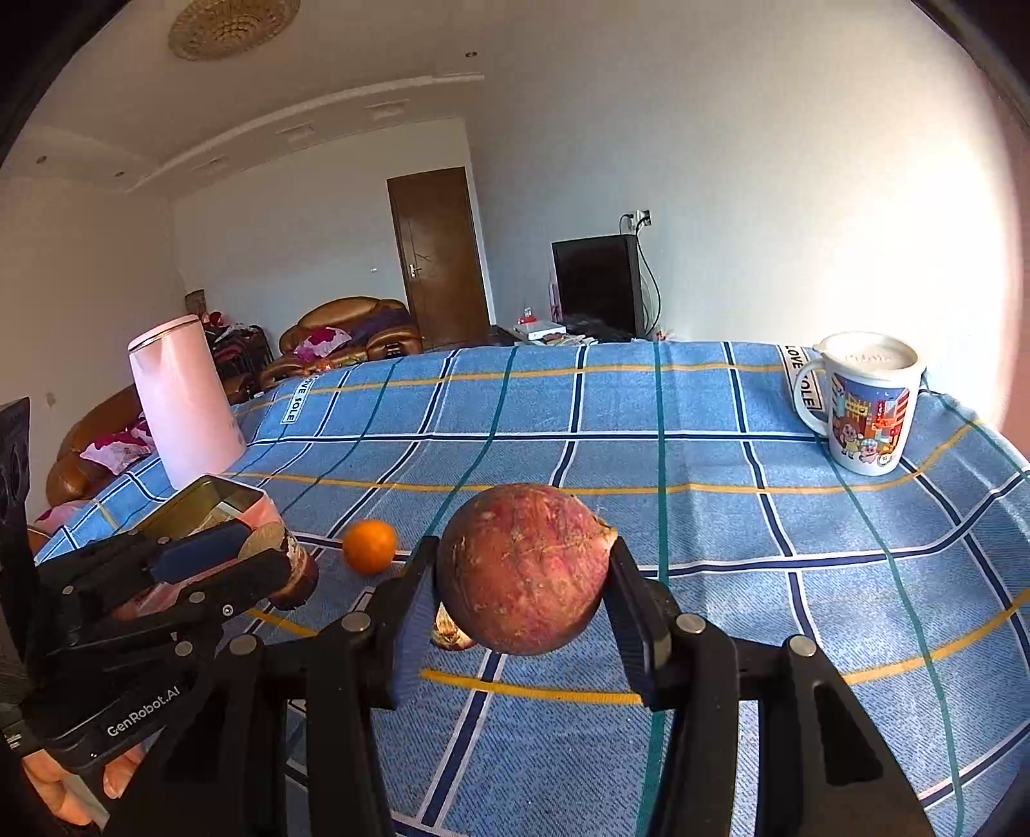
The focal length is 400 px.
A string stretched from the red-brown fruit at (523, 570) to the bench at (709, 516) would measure 18.5cm.
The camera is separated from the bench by 23.1cm.
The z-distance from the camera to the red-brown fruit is 9.1cm.
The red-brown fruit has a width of 4.4cm.
